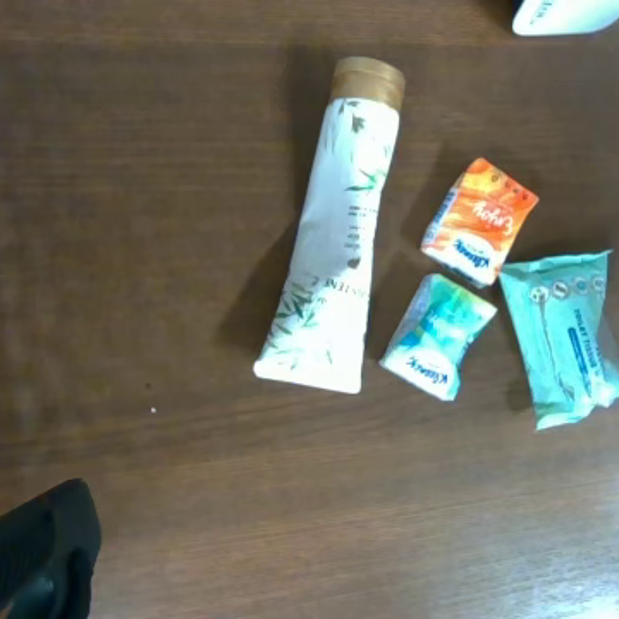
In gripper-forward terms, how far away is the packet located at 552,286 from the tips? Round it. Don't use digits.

eleven inches

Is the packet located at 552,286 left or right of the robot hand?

right

